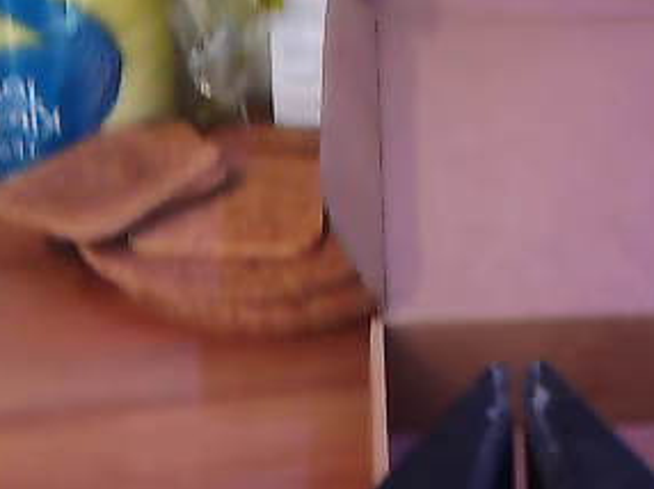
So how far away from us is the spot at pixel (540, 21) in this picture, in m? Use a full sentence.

The distance between the lens and the spot at pixel (540, 21) is 0.529 meters.

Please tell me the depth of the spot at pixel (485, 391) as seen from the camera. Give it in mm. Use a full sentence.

The distance from the camera to the spot at pixel (485, 391) is 122 millimeters.

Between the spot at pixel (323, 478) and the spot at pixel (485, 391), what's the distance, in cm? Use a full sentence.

The actual distance between the spot at pixel (323, 478) and the spot at pixel (485, 391) is close to 33.0 centimeters.

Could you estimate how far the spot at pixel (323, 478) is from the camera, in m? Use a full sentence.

The camera sees the spot at pixel (323, 478) at a depth of 0.443 meters.

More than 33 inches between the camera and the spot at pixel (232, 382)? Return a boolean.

false

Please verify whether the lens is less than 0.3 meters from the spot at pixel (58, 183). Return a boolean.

false

